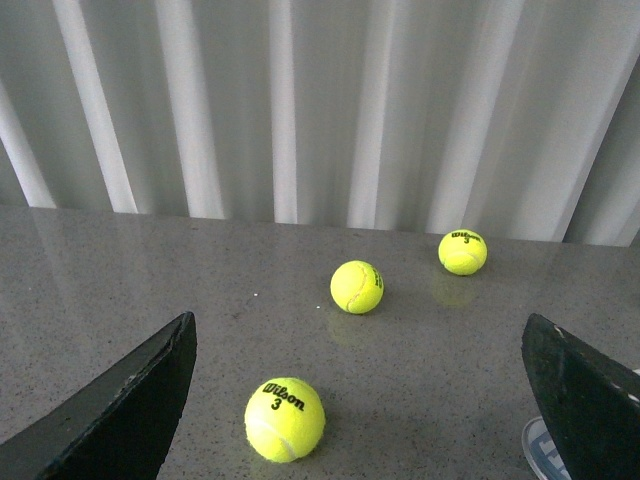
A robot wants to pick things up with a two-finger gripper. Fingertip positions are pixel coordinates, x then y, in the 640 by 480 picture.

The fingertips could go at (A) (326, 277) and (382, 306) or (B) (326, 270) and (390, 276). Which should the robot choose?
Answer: A

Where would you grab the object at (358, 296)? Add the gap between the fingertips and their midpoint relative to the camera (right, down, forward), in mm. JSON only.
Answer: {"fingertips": [[325, 287], [388, 294]], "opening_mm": 79, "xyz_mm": [47, 56, 505]}

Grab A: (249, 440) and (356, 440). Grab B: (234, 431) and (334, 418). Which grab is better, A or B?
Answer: B

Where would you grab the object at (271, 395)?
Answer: [[234, 422], [336, 421]]

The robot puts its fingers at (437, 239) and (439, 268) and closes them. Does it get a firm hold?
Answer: No

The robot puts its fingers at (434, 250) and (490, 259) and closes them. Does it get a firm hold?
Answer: Yes

